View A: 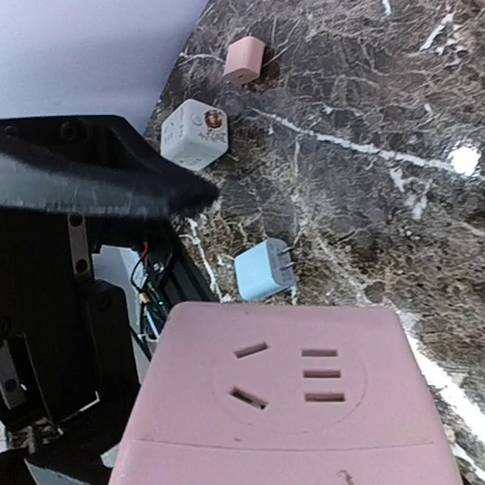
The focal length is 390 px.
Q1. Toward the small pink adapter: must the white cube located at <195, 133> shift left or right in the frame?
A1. right

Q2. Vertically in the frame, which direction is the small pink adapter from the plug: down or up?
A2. down

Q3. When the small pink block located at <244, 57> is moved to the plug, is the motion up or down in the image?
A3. down

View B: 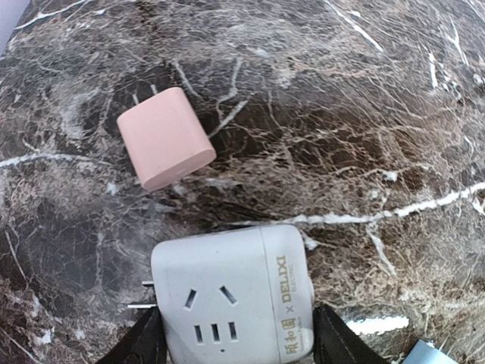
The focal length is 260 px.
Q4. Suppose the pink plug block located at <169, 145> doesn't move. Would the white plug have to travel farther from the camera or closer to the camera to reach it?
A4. farther

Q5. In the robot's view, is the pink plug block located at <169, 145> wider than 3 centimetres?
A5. yes

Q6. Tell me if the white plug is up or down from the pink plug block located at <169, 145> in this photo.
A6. down

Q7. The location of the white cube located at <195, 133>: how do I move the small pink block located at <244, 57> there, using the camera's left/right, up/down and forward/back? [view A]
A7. left 5.1 centimetres, then down 8.2 centimetres, then forward 1.0 centimetres

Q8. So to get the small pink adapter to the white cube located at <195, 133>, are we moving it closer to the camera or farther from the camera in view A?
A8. farther

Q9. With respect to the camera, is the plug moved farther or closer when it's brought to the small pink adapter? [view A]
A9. closer

